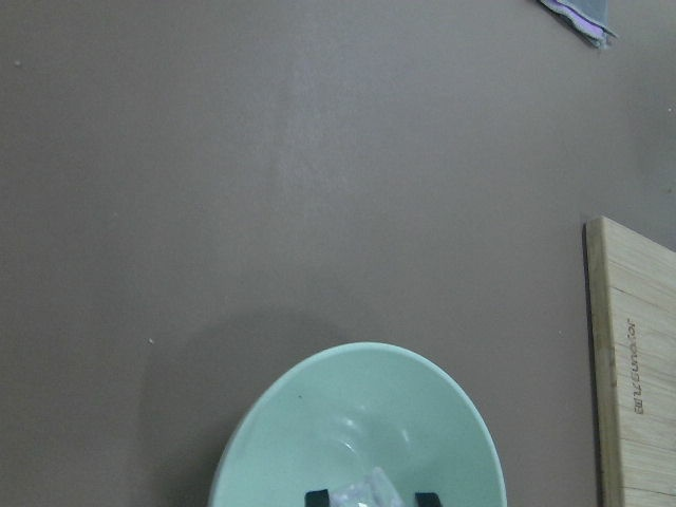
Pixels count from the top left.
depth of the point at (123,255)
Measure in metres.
about 0.228 metres

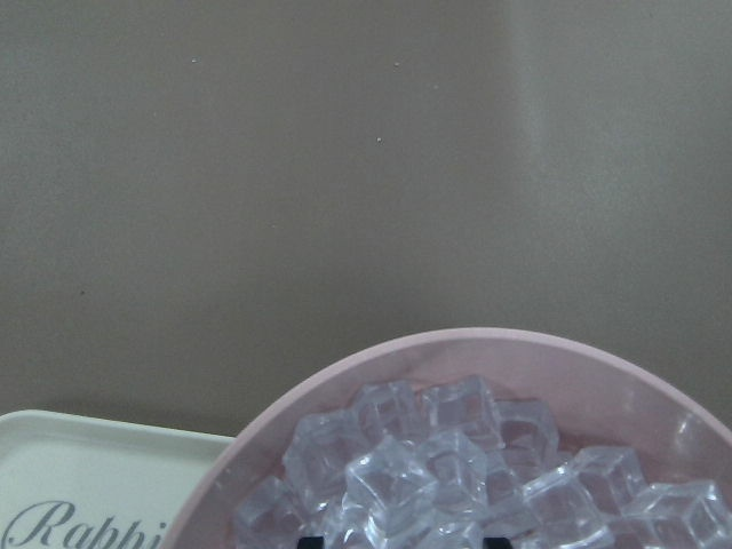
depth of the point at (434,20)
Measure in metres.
about 0.348 metres

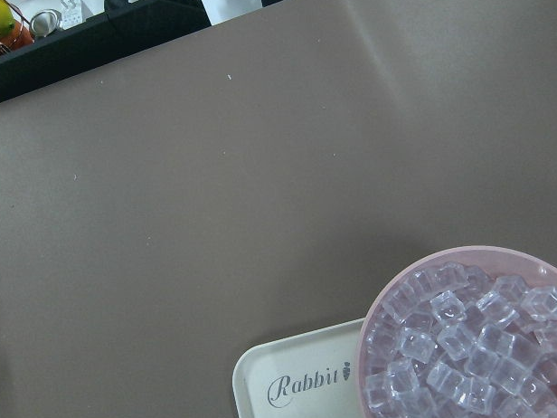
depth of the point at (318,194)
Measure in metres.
about 0.460 metres

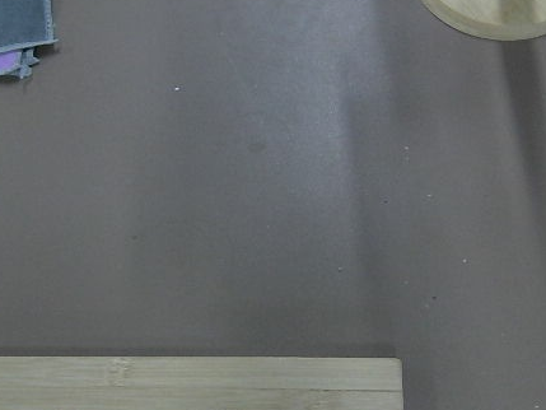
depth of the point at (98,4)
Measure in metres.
about 0.494 metres

